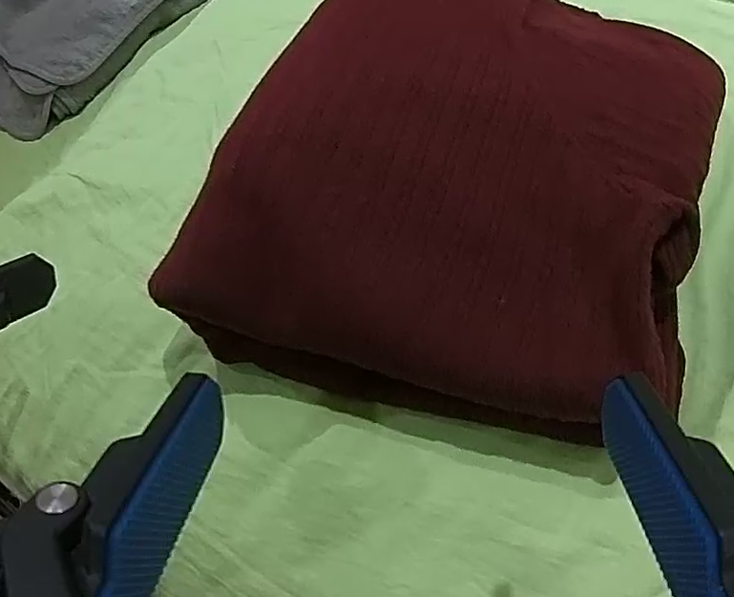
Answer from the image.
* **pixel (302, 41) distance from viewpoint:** 29.0 cm
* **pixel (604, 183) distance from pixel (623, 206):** 1.7 cm
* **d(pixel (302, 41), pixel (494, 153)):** 12.8 cm
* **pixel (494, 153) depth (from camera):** 23.8 cm
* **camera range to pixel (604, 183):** 22.5 cm
